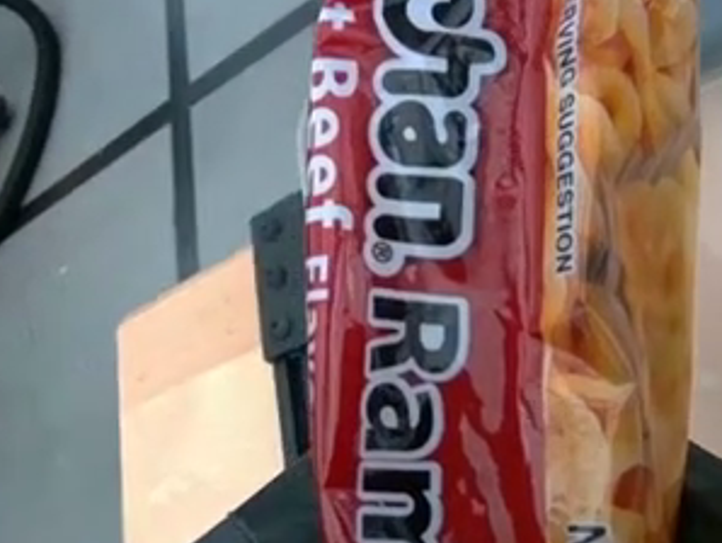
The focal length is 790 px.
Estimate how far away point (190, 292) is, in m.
0.345
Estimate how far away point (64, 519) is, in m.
1.687
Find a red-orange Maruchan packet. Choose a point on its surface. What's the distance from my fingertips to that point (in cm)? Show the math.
Where the fingertips would meet: at (507, 458), depth: about 11.0 cm
Red-orange Maruchan packet: at (502, 241), depth: about 6.7 cm
Forward = object depth - fingertip depth = 6.7 - 11.0 = -4.3 cm
Right of the fingertips: about -0.4 cm
Down from the fingertips: about -2.6 cm
Total distance = sqrt(forward^2 + right^2 + down^2) = sqrt((-4.3)^2 + (-0.4)^2 + (-2.6)^2) = 5.0 cm
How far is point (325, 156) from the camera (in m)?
0.067
